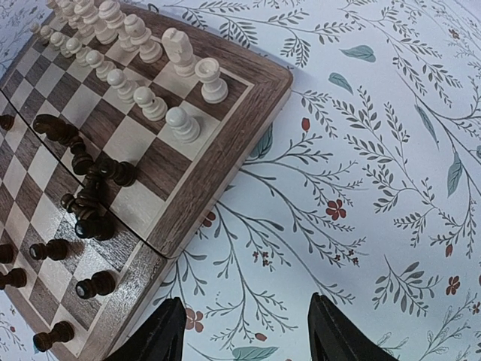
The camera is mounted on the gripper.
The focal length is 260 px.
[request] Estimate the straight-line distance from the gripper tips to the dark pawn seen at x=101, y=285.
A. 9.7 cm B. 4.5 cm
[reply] A.
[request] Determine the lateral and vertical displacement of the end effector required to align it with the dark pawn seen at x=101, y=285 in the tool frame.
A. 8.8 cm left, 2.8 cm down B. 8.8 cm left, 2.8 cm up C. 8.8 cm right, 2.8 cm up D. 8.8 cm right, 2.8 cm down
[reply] A.
